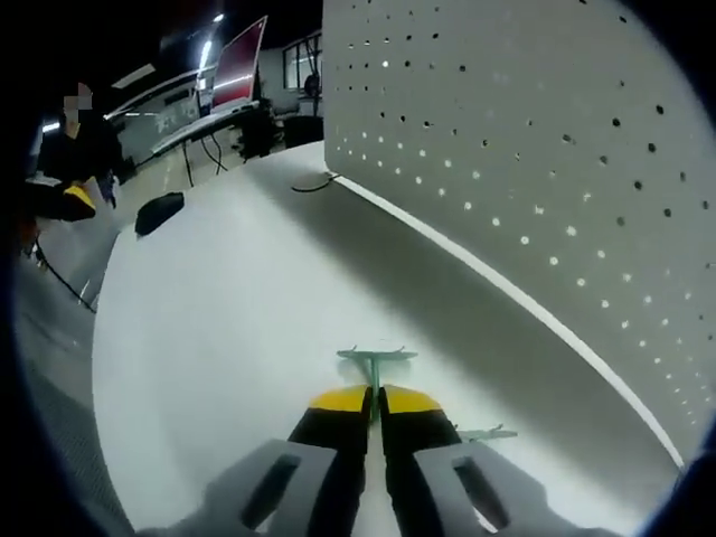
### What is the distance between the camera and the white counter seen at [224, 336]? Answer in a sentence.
The white counter seen at [224, 336] lies at roughly 13.9 cm from the camera.

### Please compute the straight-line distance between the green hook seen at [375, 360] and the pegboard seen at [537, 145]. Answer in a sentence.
The vector from the green hook seen at [375, 360] to the pegboard seen at [537, 145] has a length of 16.2 cm.

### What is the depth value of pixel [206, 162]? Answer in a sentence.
In camera coordinates, pixel [206, 162] has a depth of 281.7 cm.

